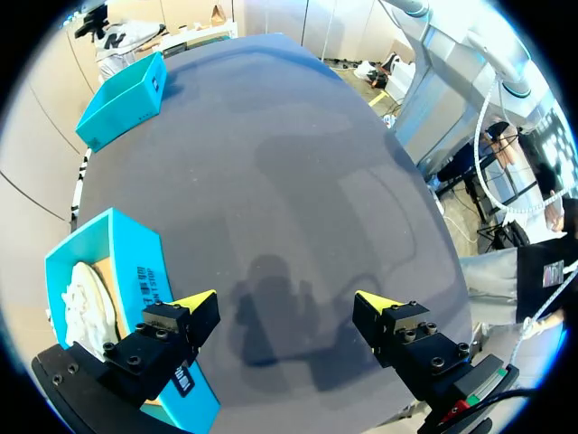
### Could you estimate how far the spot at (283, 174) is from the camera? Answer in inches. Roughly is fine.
15 inches

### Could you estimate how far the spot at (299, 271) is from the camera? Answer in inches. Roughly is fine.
13 inches

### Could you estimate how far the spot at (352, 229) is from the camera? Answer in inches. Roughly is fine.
14 inches

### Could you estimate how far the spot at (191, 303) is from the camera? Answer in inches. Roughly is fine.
3 inches

